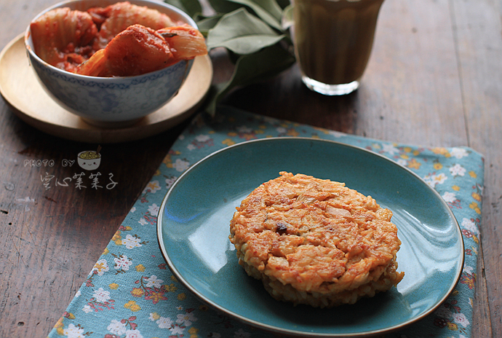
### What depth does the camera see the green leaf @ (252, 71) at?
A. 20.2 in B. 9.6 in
A. 20.2 in

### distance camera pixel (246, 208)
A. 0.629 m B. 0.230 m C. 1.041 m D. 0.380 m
D. 0.380 m

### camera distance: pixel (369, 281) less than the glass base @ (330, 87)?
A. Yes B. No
A. Yes

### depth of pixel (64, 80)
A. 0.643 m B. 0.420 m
B. 0.420 m

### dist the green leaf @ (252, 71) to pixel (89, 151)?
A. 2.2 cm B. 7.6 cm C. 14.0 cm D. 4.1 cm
C. 14.0 cm

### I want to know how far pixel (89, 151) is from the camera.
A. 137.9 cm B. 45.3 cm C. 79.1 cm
B. 45.3 cm

